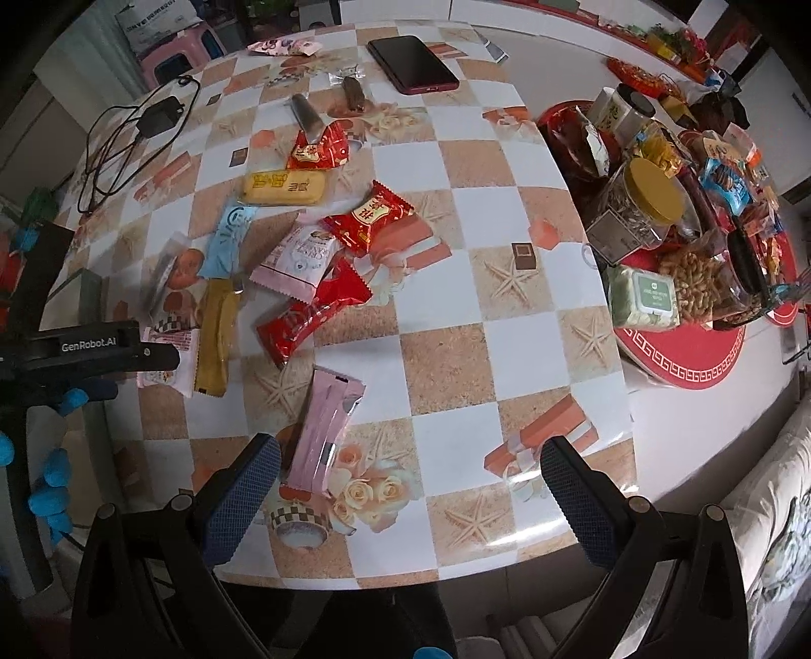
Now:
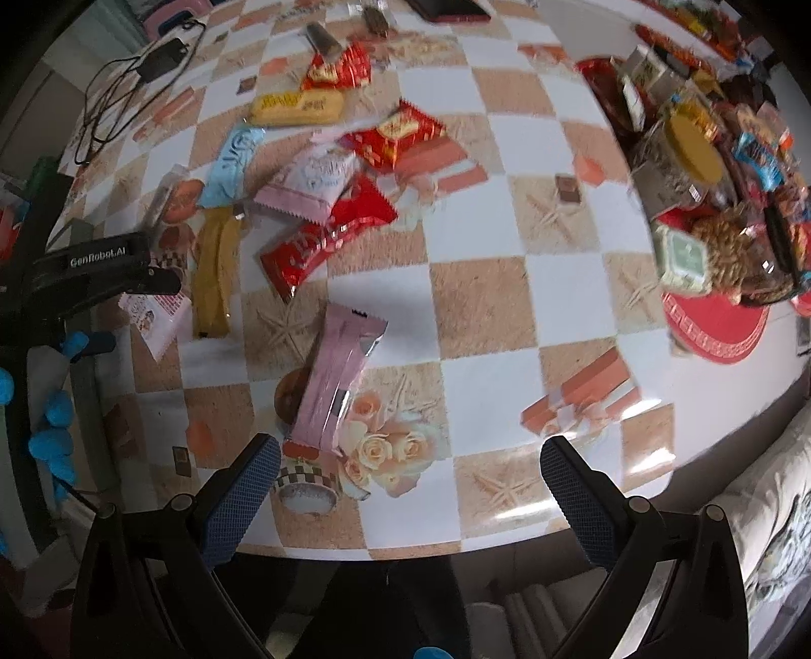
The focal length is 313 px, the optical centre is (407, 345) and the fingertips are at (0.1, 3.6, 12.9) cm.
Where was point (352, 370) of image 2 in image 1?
[337, 426]
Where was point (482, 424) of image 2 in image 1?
[451, 468]
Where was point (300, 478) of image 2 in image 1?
[295, 517]
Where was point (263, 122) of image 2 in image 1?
[254, 201]
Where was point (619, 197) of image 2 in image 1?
[574, 256]
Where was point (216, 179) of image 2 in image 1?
[214, 252]
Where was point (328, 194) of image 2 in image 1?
[313, 276]
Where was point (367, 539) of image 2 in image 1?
[354, 569]
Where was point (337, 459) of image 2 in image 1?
[326, 500]
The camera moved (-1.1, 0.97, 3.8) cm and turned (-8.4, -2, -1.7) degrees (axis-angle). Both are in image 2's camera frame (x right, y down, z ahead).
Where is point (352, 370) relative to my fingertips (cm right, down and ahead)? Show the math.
Same point in image 1: (337, 426)
Lens distortion: small
With the camera's turn undone = (337, 426) rotated by (8.4, 2, 1.7) degrees = (348, 376)
Shift in y = 376 − 370 = 6 px, too small to triangulate
Depth ≈ 20.2 cm
Right of the camera = (x − centre x) × depth ÷ focal length = (352 − 407) × 20.2 ÷ 313 = -3.5 cm
Down from the camera = (y − centre y) × depth ÷ focal length = (370 − 345) × 20.2 ÷ 313 = 1.6 cm
Offset = (right, down, depth) − fingertips = (-3.5, 1.6, 20.2) − (0.1, 3.6, 12.9) = (-3.6, -2.0, 7.3) cm
Between the fingers? no
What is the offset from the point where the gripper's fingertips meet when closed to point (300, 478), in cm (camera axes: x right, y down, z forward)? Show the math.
Same point in image 1: (295, 517)
Lens distortion: too large to triangulate
Depth ≈ 20.0 cm
Right of the camera ≈ -7.7 cm
Down from the camera ≈ 9.4 cm
Offset = (right, down, depth) − fingertips = (-7.7, 9.4, 20.0) − (0.1, 3.6, 12.9) = (-7.8, 5.8, 7.1) cm
Between the fingers? no
